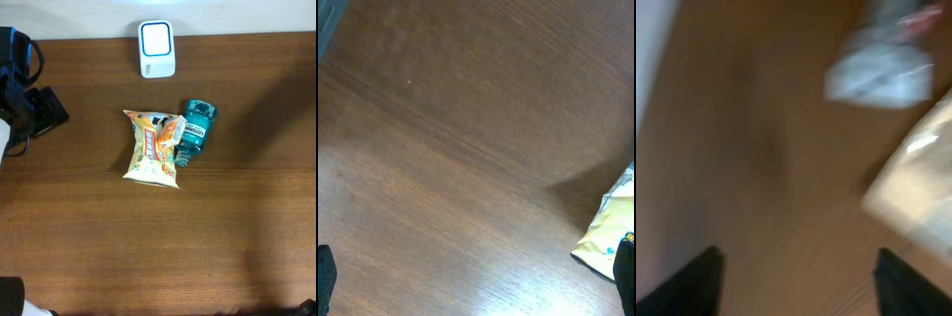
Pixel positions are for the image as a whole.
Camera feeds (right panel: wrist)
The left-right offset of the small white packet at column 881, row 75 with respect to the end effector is 74 millimetres to the right.
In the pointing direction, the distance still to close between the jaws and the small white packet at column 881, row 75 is 193 millimetres.
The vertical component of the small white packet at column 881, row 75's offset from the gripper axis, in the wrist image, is 32 millimetres up.
